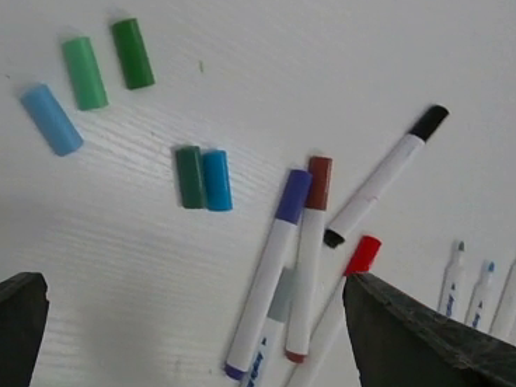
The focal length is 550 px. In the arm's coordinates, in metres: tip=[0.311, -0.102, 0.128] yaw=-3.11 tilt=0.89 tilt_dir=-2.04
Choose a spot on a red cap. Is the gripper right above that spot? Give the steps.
Red cap: at (369, 246)
Spot straight below the gripper: (72, 229)
Gap right in the image ≈ 0.182 m
Gap up in the image ≈ -0.025 m
Image right, in the arm's axes = (cos(yaw), sin(yaw)) = (cos(-3.11), sin(-3.11)) = (-1.000, -0.032)
Image up, in the arm's axes = (-sin(yaw), cos(yaw)) = (0.032, -1.000)
Move = gap right · image right + gap up · image up = 0.182 · (-1.000, -0.032) + (-0.025) · (0.032, -1.000) = (-0.183, 0.019) m
Goal = tip + move = (0.311, -0.102) + (-0.183, 0.019) = (0.128, -0.083) m
Length of the move = √((-0.183)² + 0.019²) = 0.184 m
Lined up (within 0.02 m)? 0.184 ≥ 0.02, so no
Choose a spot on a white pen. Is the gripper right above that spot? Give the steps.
White pen: at (509, 304)
Spot straight below the gripper: (72, 229)
Gap right in the image ≈ 0.343 m
Gap up in the image ≈ -0.090 m
Image right, in the arm's axes = (cos(yaw), sin(yaw)) = (cos(-3.11), sin(-3.11)) = (-1.000, -0.032)
Image up, in the arm's axes = (-sin(yaw), cos(yaw)) = (0.032, -1.000)
Move = gap right · image right + gap up · image up = 0.343 · (-1.000, -0.032) + (-0.090) · (0.032, -1.000) = (-0.346, 0.079) m
Goal = tip + move = (0.311, -0.102) + (-0.346, 0.079) = (-0.035, -0.023) m
Length of the move = √((-0.346)² + 0.079²) = 0.355 m
Lined up (within 0.02 m)? 0.355 ≥ 0.02, so no
